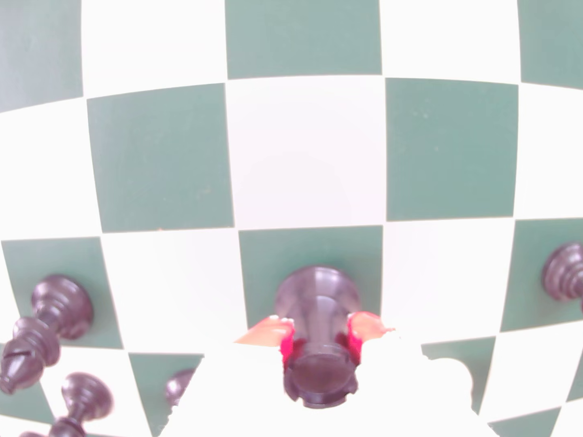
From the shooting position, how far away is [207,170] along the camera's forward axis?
120mm

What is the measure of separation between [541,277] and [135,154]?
117 mm

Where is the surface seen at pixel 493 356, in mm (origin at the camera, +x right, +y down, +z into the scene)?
(62, 42, 138)

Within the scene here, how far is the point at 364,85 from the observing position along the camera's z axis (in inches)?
4.45

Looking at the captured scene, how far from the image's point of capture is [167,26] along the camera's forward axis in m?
0.108

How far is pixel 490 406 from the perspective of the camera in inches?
5.70

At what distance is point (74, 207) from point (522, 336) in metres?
0.136

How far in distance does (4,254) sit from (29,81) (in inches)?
2.08

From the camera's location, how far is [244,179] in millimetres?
120

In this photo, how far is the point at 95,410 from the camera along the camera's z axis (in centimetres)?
13.7

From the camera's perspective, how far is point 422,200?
12.2cm

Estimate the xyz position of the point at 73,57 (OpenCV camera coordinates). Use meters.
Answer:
(-0.056, -0.041, 0.110)

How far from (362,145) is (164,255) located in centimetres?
5.7

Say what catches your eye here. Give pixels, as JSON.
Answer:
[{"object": "rook", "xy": [318, 331]}]

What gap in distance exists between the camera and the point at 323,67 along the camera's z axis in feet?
0.366
